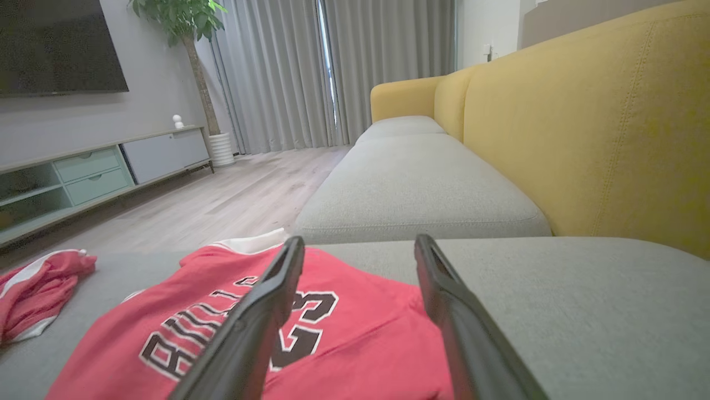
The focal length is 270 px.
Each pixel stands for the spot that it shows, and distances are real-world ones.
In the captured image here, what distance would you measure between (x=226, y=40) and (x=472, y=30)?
2.878m

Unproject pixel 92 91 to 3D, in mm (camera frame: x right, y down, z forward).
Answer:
(-1991, -991, 1979)

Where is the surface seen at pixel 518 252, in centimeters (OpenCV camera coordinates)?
(21.4, 3.9, 35.7)

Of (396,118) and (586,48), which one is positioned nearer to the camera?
(586,48)

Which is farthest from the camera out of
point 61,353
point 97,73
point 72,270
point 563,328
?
point 97,73

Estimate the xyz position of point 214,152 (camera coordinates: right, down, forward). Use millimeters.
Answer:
(-1576, -786, 3051)

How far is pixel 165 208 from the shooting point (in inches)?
78.01

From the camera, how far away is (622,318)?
235 mm

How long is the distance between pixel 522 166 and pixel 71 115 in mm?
2876

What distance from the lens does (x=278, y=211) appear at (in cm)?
165.3

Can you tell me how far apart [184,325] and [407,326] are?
0.681ft

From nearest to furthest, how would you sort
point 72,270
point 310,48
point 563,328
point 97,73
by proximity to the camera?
point 563,328 → point 72,270 → point 97,73 → point 310,48

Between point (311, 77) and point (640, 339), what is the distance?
148.36 inches

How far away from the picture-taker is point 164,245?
1.393m

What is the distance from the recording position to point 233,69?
3.460m

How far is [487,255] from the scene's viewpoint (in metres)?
0.353

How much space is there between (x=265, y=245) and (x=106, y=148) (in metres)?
2.168

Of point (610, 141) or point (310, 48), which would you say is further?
point (310, 48)

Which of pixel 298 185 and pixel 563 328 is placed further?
pixel 298 185

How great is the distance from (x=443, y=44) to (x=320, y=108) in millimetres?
1599

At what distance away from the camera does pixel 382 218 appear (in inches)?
22.87

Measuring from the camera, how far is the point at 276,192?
6.573 ft

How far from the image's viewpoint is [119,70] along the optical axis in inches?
85.46
